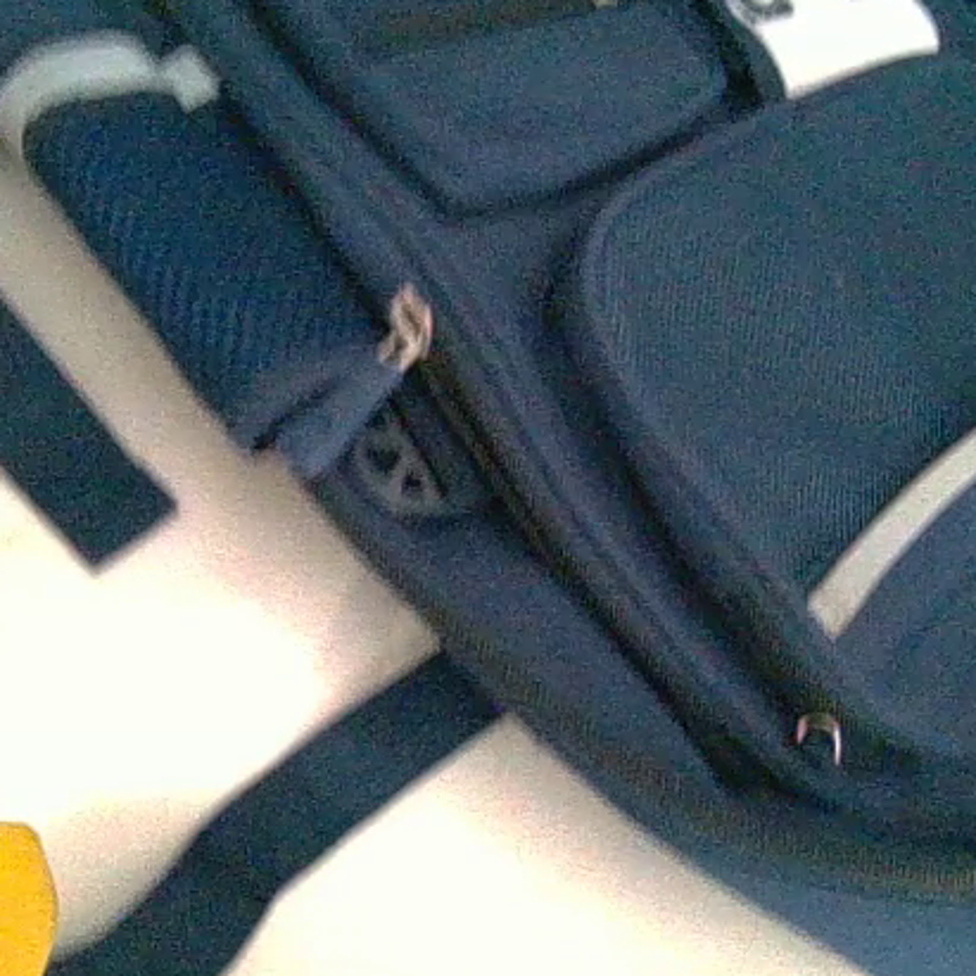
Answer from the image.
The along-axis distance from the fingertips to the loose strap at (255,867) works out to 80 mm.
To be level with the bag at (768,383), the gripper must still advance 142 mm.
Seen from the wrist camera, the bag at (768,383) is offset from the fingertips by 59 mm to the right.
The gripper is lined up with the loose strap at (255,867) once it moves 56 mm to the left and 84 mm down.
